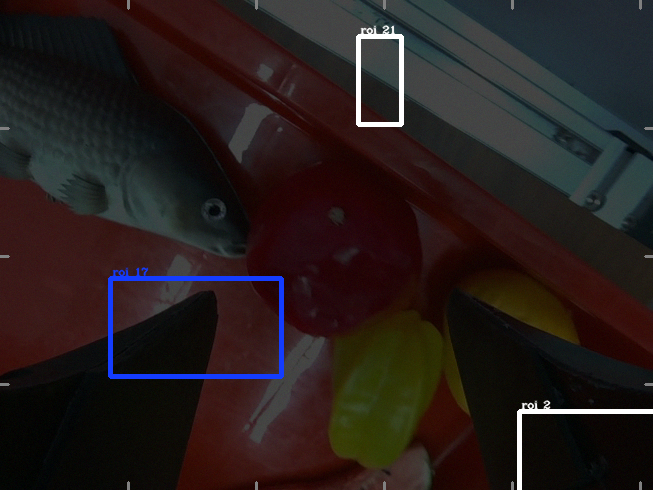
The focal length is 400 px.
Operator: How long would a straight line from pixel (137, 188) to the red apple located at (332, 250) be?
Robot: 9 cm
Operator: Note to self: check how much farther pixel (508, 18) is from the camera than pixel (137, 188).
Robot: 5 cm
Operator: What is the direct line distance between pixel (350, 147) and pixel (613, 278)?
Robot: 20 cm
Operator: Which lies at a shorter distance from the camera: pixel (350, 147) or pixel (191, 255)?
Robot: Pixel (350, 147)
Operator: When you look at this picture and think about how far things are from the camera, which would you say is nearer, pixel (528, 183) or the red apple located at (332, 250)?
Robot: The red apple located at (332, 250)
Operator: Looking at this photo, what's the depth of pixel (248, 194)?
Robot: 21 cm
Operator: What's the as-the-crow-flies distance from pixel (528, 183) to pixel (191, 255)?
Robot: 19 cm
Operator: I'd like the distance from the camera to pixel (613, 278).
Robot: 23 cm
